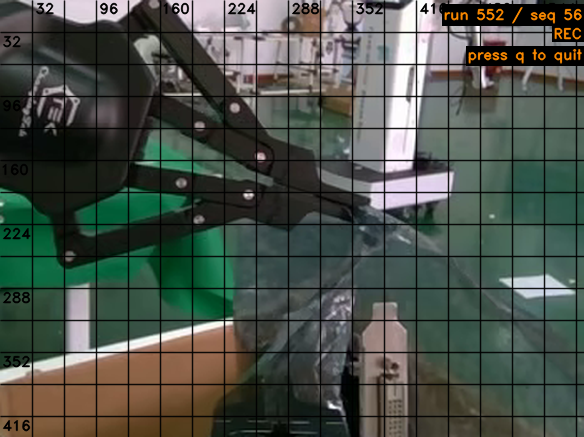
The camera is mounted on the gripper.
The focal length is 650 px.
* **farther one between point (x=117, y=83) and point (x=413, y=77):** Point (x=413, y=77).
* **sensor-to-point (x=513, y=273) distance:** 2.96 metres.
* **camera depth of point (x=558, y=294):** 2.80 metres.
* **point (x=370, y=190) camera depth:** 3.16 metres.
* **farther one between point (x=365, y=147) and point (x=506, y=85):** Point (x=506, y=85).
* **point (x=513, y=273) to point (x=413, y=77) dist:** 1.04 metres.
